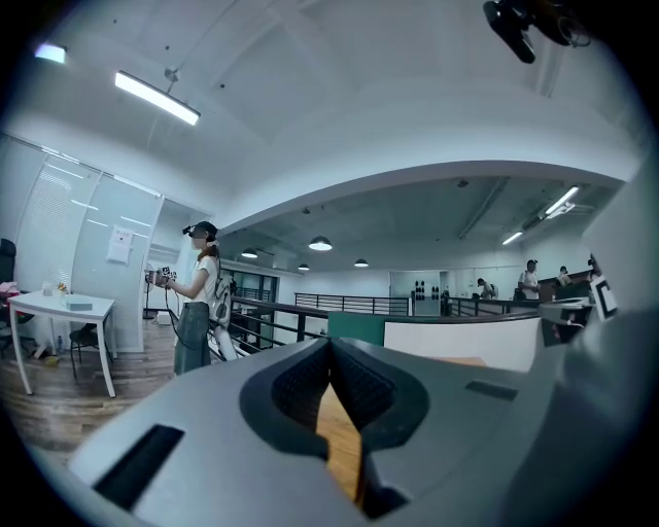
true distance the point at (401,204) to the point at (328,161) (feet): 8.2
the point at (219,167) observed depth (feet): 7.4
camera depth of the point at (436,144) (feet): 3.2
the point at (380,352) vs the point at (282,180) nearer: point at (380,352)
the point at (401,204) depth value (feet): 10.9
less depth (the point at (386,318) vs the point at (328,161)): point at (386,318)
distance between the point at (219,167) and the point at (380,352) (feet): 11.5
